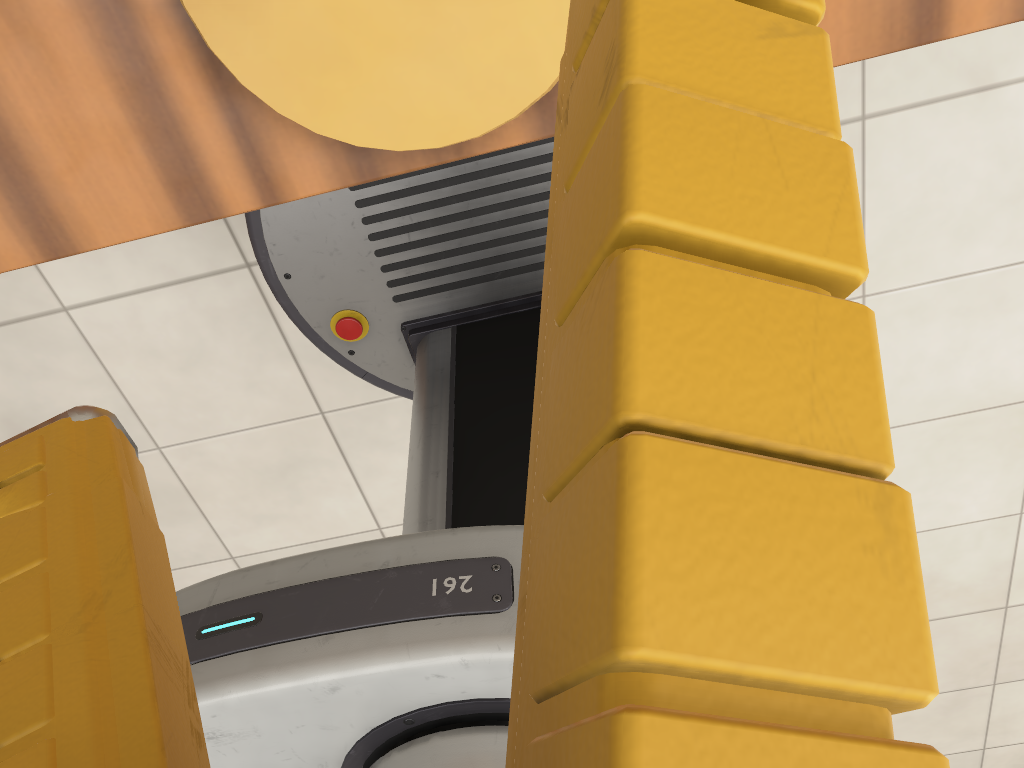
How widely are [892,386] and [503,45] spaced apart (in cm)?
140.7

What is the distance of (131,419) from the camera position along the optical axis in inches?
60.23

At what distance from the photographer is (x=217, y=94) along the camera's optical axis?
322mm

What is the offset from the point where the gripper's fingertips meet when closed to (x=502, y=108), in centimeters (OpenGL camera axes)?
(0.1, 9.0, -17.3)

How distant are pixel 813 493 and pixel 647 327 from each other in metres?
0.012

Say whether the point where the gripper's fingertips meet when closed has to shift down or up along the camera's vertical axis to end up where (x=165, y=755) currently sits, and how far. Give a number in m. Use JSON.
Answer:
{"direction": "down", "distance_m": 0.043}

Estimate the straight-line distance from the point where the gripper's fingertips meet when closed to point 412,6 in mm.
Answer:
192

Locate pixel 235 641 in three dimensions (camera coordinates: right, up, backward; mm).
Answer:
(-132, -123, -434)

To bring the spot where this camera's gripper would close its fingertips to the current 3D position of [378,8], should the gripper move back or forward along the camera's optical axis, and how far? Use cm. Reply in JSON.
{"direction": "forward", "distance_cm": 15.0}

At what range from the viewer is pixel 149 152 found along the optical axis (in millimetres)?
334

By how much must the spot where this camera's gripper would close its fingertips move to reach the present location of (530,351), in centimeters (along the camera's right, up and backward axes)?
(2.5, 3.1, -89.2)

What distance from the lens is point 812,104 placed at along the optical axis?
6.5cm

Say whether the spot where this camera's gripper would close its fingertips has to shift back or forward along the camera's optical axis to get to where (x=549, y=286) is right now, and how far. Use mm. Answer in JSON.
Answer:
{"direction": "back", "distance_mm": 70}

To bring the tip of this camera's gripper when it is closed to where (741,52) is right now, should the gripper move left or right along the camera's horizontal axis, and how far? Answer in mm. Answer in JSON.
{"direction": "right", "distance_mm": 20}

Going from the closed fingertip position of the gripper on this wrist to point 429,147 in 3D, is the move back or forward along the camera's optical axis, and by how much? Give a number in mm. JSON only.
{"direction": "forward", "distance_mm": 181}

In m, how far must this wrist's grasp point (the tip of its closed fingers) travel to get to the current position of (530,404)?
0.821

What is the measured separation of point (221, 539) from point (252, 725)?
53.82 inches

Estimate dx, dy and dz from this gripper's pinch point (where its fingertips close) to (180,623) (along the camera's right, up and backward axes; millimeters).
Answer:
(-40, -37, 21)

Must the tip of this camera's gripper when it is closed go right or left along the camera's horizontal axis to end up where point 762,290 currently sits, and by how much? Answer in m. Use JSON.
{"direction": "right", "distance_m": 0.019}

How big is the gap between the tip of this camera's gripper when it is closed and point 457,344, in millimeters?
941
